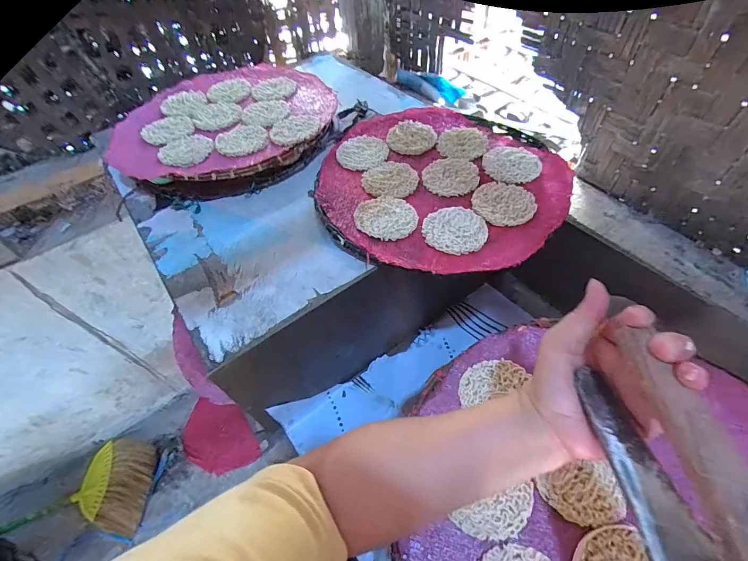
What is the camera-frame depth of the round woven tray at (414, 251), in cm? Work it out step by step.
Edge pixels: (319, 168), (566, 219)
Real size across the line of sight ≈ 36.5 cm
Size in the image = √((566 − 319)² + (219 − 168)²) = 252 px
Focal length ≈ 370 px
Distance = focal length × real size ÷ size in the image = 370 × 36.5 ÷ 252 = 53.6 cm
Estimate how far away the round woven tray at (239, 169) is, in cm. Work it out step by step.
Edge pixels: (104, 156), (336, 114)
Real size across the line of sight ≈ 39.6 cm
Size in the image = √((336 − 104)² + (156 − 114)²) = 236 px
Distance = focal length × real size ÷ size in the image = 370 × 39.6 ÷ 236 = 62.1 cm
